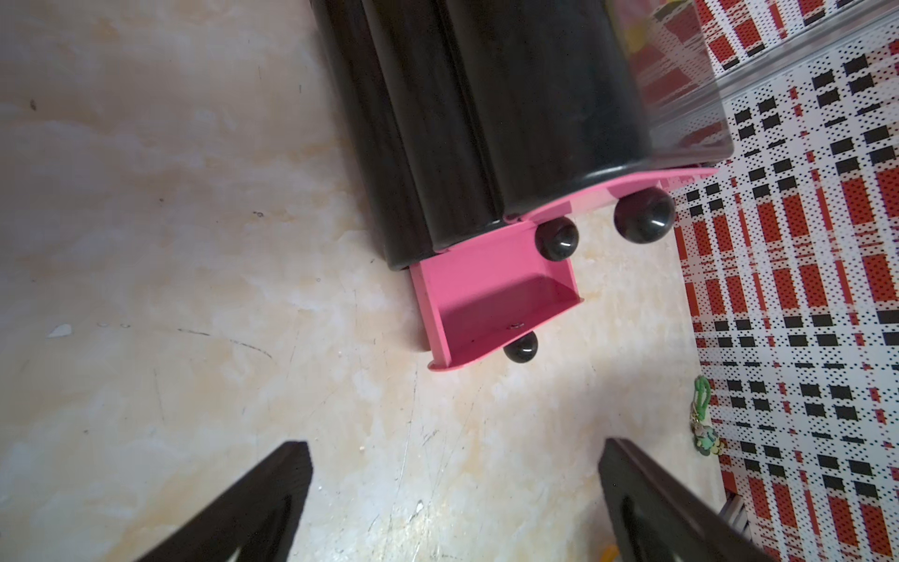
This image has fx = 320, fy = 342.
Operator: Operator question: is the drawer chest at <510, 98> to the gripper's left in this view? Answer yes or no.
Robot: No
Operator: What is the projected distance from the fingertips to the drawer chest at <510, 98> along the approach direction (m)? Number only.
Robot: 0.072
